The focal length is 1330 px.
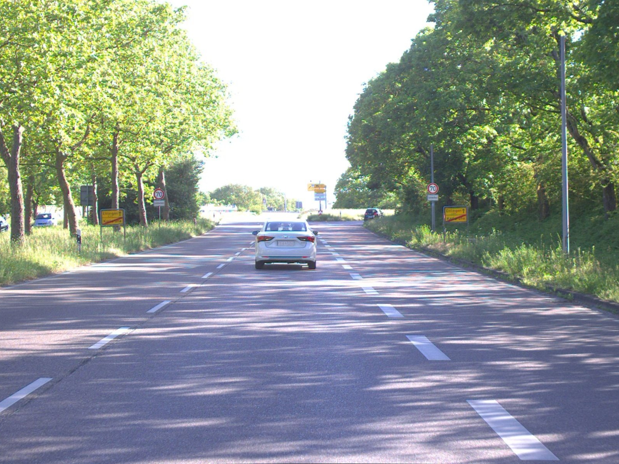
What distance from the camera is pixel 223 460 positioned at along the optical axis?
8969 millimetres

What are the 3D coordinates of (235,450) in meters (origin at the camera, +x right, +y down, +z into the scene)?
(-0.50, 1.48, 9.07)

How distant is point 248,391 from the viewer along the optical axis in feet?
40.0

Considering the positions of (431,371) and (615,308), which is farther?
(615,308)

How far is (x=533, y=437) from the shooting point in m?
9.72

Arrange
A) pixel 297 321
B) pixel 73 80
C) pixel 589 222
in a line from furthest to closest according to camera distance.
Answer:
pixel 589 222, pixel 73 80, pixel 297 321

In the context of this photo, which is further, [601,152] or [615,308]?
[601,152]

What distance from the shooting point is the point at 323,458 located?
880 centimetres

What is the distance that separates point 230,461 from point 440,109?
43327 millimetres

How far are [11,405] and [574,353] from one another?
737 cm

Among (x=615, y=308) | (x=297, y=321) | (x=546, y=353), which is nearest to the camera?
(x=546, y=353)

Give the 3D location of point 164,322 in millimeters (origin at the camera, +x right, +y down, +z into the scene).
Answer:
(-2239, 1389, 20475)

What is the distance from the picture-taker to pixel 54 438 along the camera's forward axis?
9600mm

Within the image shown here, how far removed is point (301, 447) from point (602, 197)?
35.9m

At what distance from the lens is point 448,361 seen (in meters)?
14.9

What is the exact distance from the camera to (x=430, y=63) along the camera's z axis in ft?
203

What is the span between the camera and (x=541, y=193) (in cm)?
5490

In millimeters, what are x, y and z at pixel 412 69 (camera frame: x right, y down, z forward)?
(5641, -8841, 72364)

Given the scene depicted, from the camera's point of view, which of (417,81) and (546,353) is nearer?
(546,353)

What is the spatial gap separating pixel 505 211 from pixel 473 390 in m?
55.6

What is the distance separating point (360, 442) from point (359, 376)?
404 cm

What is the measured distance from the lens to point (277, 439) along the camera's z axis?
380 inches

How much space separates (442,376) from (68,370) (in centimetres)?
387
